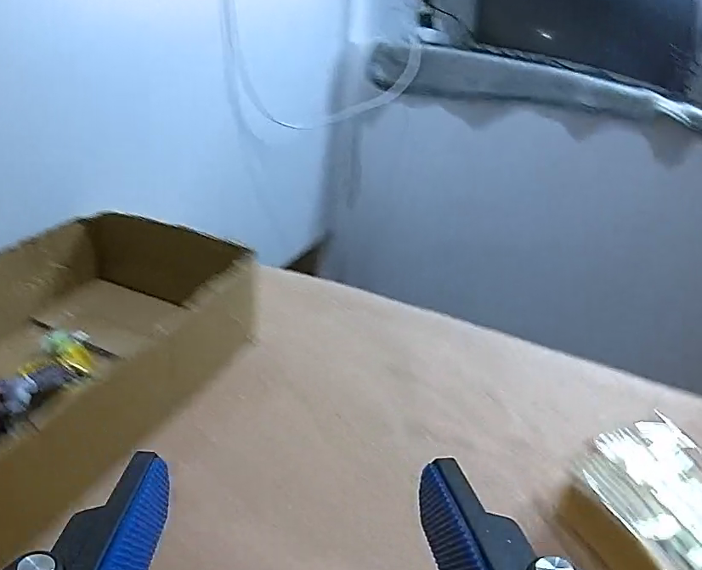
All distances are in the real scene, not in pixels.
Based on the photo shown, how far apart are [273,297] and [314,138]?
0.40 meters

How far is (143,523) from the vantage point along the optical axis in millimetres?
90

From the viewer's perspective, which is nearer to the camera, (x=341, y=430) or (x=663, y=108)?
(x=341, y=430)

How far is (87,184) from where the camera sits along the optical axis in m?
0.38

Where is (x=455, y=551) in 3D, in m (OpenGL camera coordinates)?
(0.021, -0.049, -0.087)

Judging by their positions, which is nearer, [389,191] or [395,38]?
[389,191]

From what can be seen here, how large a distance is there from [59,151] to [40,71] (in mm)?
66

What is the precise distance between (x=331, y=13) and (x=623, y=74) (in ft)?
3.19

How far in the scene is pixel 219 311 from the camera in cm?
28.9

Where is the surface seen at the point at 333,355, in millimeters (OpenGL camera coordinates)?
(-11, -46, -340)

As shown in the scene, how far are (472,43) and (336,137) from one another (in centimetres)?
82.4

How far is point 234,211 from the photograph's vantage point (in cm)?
60.2

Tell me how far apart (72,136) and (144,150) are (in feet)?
0.29

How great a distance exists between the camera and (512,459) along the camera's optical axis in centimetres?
26.9

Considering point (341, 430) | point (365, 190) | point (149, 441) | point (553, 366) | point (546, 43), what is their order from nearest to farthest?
point (149, 441), point (341, 430), point (553, 366), point (365, 190), point (546, 43)

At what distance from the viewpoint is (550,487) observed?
25.2 centimetres

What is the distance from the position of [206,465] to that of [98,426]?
6.1cm

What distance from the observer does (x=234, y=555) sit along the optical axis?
199mm

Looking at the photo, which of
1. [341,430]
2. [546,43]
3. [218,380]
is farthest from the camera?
[546,43]

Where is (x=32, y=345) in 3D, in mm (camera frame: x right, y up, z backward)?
(-216, -38, -309)

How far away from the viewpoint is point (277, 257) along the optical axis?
730mm

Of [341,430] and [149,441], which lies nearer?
[149,441]

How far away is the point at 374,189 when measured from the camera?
0.82 meters
